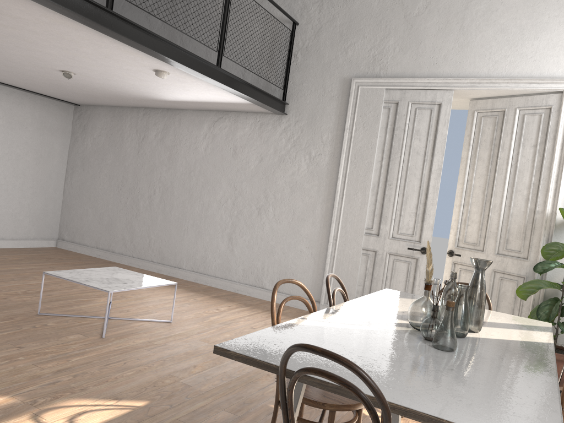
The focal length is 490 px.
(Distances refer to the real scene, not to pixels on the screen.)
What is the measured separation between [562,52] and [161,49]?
3.97 m

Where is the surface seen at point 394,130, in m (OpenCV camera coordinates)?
(1.33, -1.01, 5.75)

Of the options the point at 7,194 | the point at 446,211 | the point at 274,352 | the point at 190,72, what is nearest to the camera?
the point at 274,352

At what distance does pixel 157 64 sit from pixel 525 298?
4.28 m

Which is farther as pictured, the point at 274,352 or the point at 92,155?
the point at 92,155

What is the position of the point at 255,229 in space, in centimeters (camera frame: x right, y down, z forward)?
(-35, 18, 657)

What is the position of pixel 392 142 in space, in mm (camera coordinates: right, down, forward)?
(1304, -860, 5769)

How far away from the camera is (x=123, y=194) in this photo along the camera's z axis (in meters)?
7.74

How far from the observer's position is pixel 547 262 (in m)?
4.54

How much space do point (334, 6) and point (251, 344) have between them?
540cm

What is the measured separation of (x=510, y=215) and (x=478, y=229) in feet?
1.31

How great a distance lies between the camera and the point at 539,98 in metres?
5.13

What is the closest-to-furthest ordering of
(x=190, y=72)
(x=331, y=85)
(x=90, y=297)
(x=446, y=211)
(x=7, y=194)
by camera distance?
(x=190, y=72), (x=90, y=297), (x=331, y=85), (x=7, y=194), (x=446, y=211)

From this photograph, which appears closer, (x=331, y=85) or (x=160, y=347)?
(x=160, y=347)

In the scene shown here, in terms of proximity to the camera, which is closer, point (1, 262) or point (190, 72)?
point (190, 72)

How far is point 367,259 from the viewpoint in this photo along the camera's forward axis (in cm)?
587

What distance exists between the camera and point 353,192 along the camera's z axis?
19.5 feet

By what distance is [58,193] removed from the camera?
8327 millimetres

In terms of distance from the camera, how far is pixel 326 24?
620 cm

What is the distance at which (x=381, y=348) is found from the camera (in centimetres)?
200

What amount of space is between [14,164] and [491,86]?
22.4 feet

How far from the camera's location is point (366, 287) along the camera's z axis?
5.86 m

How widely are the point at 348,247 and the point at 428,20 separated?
2.79m
